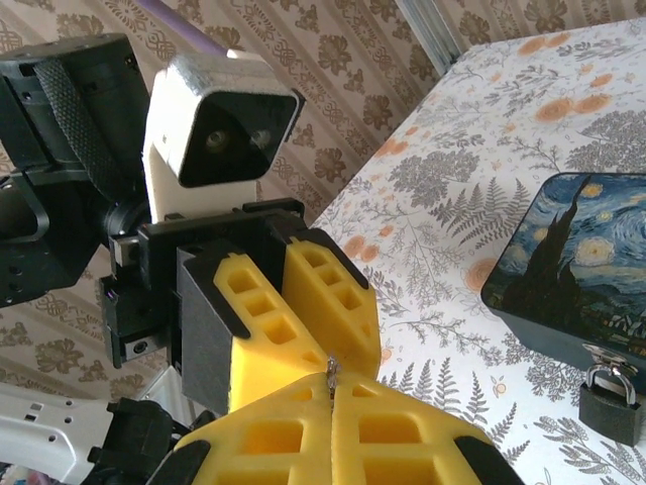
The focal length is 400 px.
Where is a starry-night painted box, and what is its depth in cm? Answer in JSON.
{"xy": [566, 283], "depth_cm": 25.5}
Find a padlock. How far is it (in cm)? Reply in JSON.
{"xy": [611, 413], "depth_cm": 24.1}
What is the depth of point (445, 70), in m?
0.797
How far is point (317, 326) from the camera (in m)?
0.156
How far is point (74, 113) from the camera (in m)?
0.173
